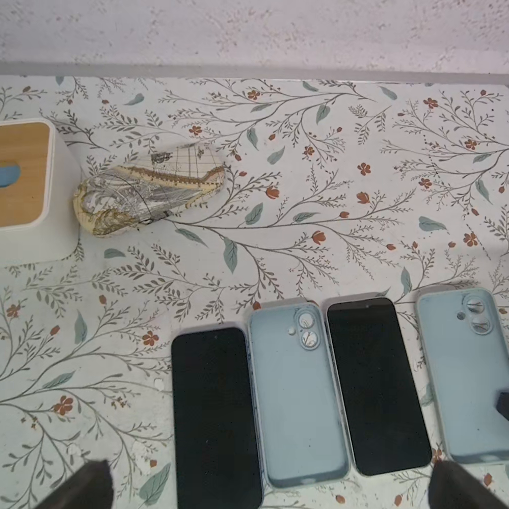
1. Hey, in this wrist-cam shot, is the dark phone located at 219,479 down or up from the phone case located at 464,343?
down
2. To get to the phone case located at 464,343 in this view, which way must the dark phone slide, left or right?
right
3. Is a 0.05 metres forward movement of the gripper going to undershoot the dark phone with the fingertips?
yes
